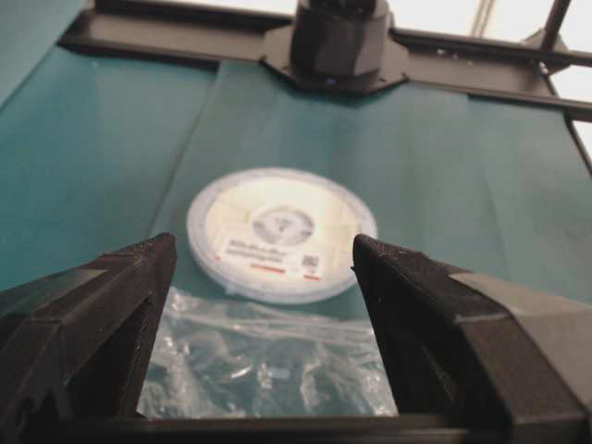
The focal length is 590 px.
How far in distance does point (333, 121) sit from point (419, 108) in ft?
0.39

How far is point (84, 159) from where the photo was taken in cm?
59.9

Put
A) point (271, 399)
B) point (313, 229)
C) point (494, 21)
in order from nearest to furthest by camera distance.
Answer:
point (271, 399), point (313, 229), point (494, 21)

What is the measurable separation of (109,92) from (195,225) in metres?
0.26

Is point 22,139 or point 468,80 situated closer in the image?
point 22,139

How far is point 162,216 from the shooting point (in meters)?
0.54

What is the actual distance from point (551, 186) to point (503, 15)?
667 millimetres

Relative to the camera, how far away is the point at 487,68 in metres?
0.81

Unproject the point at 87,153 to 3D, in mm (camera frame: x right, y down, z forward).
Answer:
(-204, -68, 607)

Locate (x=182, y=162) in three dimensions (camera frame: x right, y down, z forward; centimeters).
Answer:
(-10.5, -5.8, 60.5)

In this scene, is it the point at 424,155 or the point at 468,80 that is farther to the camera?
the point at 468,80

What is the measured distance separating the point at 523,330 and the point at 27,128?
0.64 m

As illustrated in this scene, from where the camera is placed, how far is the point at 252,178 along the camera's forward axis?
1.908 ft

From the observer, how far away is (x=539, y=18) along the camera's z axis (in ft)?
3.14

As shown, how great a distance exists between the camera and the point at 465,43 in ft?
2.73

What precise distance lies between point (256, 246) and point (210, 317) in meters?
0.08

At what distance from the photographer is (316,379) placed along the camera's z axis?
42.7 centimetres

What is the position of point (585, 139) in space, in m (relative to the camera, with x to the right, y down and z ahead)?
(0.364, -0.096, 0.709)

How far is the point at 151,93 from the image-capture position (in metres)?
0.70

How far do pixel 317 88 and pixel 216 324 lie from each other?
1.199ft

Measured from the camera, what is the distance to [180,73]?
2.449ft

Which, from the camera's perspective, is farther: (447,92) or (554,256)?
(447,92)

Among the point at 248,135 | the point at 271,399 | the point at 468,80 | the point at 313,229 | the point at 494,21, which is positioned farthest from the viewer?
the point at 494,21
